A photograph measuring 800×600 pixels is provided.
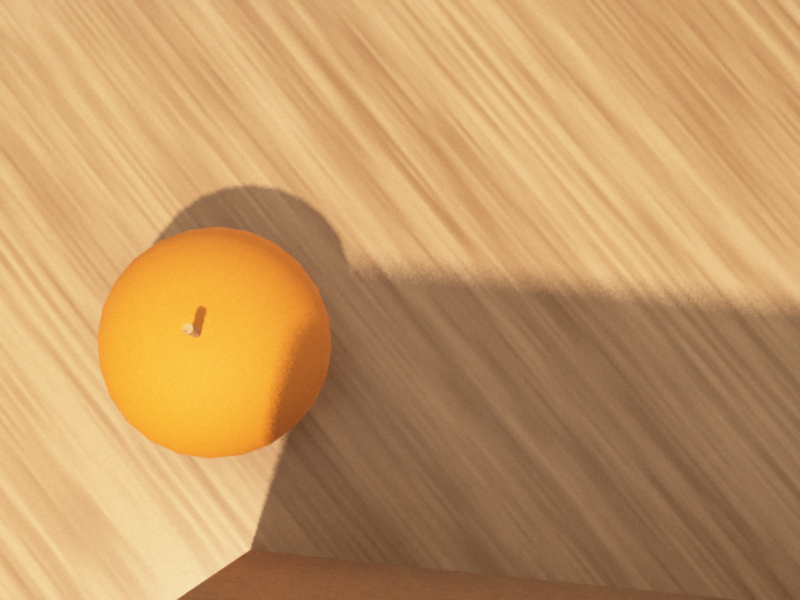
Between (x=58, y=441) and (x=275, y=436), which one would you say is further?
(x=58, y=441)

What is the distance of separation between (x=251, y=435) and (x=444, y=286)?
0.257ft

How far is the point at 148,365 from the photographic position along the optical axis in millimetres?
277

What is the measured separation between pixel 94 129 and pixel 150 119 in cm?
1.7

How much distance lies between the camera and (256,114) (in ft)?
1.117

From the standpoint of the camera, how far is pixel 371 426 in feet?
1.078

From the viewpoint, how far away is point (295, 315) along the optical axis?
28.5 centimetres

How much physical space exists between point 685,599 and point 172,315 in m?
0.157

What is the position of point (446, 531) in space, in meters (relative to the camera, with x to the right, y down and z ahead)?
(0.013, 0.066, 0.325)

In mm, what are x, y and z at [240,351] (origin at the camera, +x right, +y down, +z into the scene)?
(-39, 13, 277)

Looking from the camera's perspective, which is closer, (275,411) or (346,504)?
(275,411)

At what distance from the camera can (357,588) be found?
0.266m

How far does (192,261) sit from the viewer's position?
0.283m

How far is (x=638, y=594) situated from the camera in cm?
31.0

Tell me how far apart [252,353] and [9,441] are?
3.82 inches

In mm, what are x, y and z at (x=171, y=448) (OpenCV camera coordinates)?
(-59, 38, 294)

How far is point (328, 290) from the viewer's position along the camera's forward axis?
0.334 metres

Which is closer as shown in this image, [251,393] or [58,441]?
[251,393]

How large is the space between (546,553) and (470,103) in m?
0.133

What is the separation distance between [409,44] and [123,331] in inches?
4.98

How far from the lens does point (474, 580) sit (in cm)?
30.5
